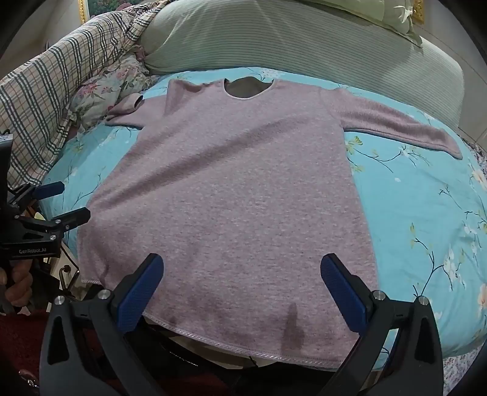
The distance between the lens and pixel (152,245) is 19.8cm.
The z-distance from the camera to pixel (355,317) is 6.1cm.
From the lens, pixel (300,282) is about 15.1cm away.
